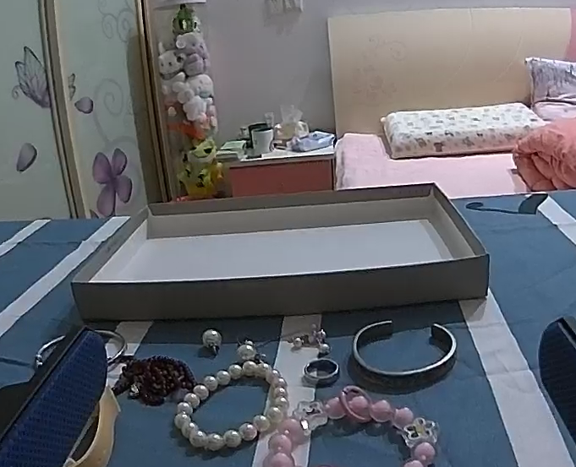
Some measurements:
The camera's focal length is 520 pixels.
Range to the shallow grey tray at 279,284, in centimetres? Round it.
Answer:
38
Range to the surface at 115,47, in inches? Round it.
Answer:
82
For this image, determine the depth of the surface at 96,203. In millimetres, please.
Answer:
1901
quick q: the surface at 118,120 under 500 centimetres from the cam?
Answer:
Yes
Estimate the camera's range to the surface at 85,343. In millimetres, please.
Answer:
100
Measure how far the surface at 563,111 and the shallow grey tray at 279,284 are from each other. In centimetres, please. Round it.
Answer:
211
